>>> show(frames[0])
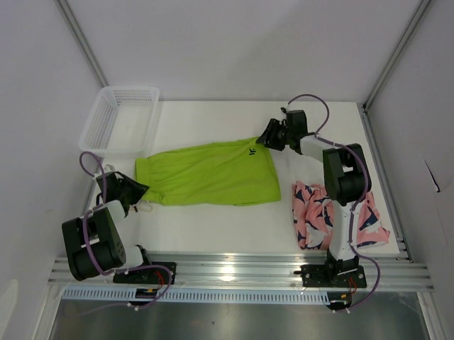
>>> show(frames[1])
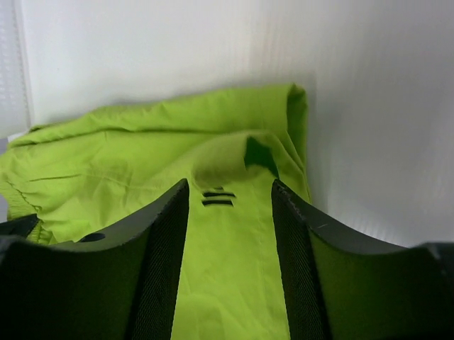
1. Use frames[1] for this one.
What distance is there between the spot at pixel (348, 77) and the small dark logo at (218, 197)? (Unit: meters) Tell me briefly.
Estimated: 0.112 meters.
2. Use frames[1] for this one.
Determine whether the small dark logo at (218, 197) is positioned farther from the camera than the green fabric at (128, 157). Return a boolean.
false
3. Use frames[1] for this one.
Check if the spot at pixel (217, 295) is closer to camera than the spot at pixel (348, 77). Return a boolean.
false
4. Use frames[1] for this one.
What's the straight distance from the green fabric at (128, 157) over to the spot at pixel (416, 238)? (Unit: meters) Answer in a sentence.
I get 0.233 meters.
